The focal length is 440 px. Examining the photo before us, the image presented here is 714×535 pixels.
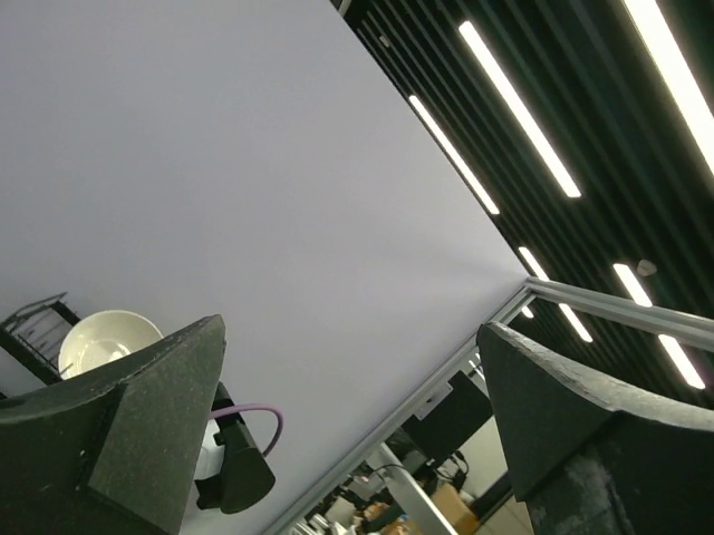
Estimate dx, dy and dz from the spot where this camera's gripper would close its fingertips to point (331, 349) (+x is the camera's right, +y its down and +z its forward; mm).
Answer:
(-52, 138, 733)

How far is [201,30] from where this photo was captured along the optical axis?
74.4cm

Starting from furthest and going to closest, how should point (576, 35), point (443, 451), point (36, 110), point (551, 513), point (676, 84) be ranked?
point (576, 35) > point (676, 84) > point (443, 451) > point (36, 110) > point (551, 513)

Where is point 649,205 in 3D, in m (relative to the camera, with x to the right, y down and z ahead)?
(1.711, -0.388, 2.529)

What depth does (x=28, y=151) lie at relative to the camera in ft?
2.33

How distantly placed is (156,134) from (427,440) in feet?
2.88

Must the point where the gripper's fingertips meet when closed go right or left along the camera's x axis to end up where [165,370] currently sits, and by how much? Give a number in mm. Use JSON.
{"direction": "left", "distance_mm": 44}

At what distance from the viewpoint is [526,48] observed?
2.35m

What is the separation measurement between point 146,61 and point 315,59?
289mm

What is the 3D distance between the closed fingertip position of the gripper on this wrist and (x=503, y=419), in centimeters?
5.5

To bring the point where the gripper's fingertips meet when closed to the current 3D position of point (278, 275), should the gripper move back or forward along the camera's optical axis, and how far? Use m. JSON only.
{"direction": "forward", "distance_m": 0.686}

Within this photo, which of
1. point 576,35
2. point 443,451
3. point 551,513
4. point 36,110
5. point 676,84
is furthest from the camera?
point 576,35

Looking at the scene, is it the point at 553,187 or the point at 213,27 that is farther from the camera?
the point at 553,187

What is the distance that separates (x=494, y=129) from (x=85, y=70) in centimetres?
276.0

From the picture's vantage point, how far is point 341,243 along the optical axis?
2.801ft

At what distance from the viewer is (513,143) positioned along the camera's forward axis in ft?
9.65

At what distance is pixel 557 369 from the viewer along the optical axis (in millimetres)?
96

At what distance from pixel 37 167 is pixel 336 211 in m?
0.51

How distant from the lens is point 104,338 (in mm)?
696

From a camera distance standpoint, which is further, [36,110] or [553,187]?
[553,187]

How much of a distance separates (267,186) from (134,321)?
0.33m

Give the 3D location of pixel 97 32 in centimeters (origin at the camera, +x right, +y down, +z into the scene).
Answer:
(-43.1, -39.5, 71.0)

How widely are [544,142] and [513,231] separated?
128.0cm

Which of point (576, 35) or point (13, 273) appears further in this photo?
point (576, 35)

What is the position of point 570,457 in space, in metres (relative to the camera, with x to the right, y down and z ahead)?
(0.042, 0.037, 0.085)

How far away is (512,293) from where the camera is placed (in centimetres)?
95.6

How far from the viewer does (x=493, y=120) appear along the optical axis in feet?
9.84
